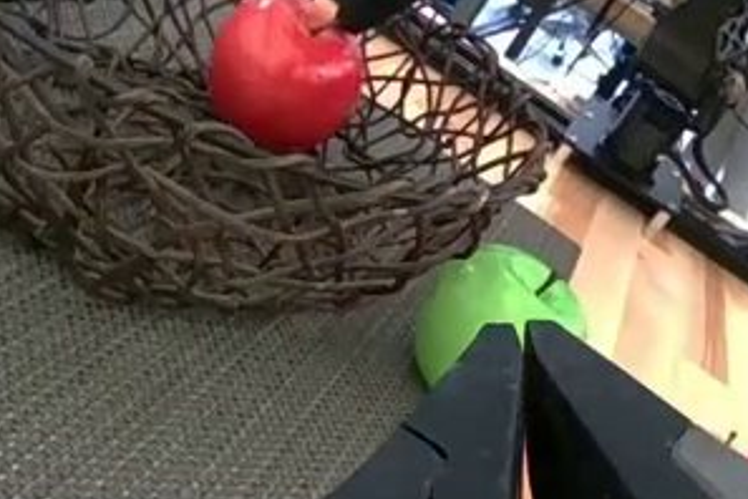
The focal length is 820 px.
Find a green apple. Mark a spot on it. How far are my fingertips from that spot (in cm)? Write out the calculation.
Where the fingertips would meet: pixel (518, 360), depth ≈ 11.0 cm
Green apple: pixel (499, 286), depth ≈ 36.0 cm
Forward = object depth − fingertip depth = 36.0 − 11.0 = 25.0 cm
Right of the fingertips ≈ 1.5 cm
Down from the fingertips ≈ 1.1 cm
Straight-line distance = √(forward² + right² + down²) = √(25.0² + 1.5² + 1.1²) = 25.1 cm
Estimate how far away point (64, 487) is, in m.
0.251
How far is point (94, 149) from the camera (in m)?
0.244
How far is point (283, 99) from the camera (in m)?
0.435
